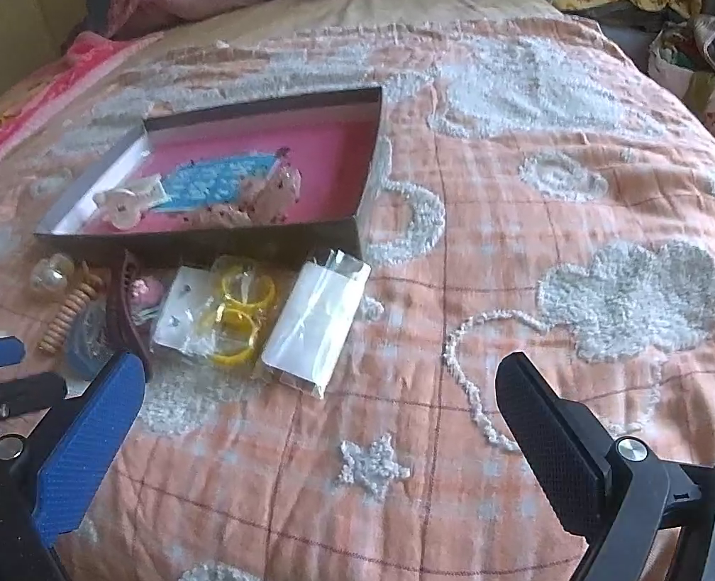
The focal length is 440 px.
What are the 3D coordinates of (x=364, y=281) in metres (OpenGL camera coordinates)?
(0.005, 0.006, -0.270)

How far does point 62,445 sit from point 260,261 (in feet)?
0.74

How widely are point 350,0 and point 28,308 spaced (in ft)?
3.52

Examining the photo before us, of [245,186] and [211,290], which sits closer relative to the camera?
[211,290]

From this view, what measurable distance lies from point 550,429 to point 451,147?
32.8 cm

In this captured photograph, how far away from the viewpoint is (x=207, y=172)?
1.302 ft

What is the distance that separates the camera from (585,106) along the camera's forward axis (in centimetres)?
39.6

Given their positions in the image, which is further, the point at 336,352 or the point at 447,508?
the point at 336,352

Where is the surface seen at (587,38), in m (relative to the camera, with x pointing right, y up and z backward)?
(0.391, 0.393, -0.553)

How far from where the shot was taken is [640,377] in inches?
8.06

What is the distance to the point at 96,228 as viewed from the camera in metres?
0.36

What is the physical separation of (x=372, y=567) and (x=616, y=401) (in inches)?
5.81

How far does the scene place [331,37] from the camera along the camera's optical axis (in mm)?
685

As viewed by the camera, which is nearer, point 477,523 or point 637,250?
point 477,523

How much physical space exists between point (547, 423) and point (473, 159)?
0.993 ft

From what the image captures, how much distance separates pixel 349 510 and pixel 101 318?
0.21m

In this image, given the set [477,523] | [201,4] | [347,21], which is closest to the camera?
[477,523]

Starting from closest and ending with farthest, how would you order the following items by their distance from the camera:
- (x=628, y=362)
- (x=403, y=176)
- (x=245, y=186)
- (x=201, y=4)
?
1. (x=628, y=362)
2. (x=245, y=186)
3. (x=403, y=176)
4. (x=201, y=4)

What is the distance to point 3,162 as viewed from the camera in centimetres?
58.9

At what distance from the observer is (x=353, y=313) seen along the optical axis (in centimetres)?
25.6

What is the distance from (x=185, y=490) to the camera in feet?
0.66

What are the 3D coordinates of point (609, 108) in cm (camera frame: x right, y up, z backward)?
(28.2, 18.7, -38.8)

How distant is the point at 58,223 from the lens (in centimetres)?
34.4
